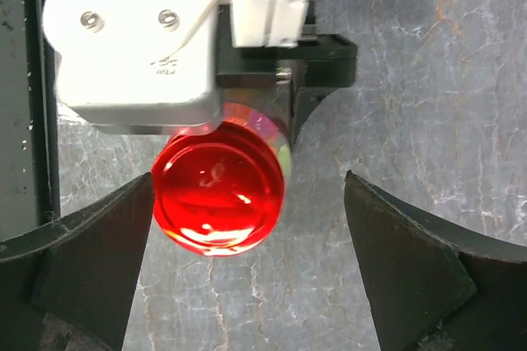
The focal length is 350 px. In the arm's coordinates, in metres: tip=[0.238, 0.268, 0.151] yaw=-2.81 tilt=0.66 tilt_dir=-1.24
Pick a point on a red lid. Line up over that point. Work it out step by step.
Red lid: pixel (217, 179)
Spot straight below the gripper: (248, 181)
Gap right in the image ≈ -0.014 m
Gap up in the image ≈ 0.000 m
Image right, in the arm's axes = (cos(yaw), sin(yaw)) = (cos(-2.81), sin(-2.81)) = (-0.946, -0.326)
Image up, in the arm's axes = (-sin(yaw), cos(yaw)) = (0.326, -0.946)
Move = gap right * image right + gap up * image up = -0.014 * (-0.946, -0.326) + 0.000 * (0.326, -0.946) = (0.013, 0.005) m
Goal = tip + move = (0.238, 0.268) + (0.013, 0.005) = (0.251, 0.273) m
Length of the move = sqrt(0.013^2 + 0.005^2) = 0.014 m
Lined up before the move (within 0.02 m)? 0.014 < 0.02, so yes
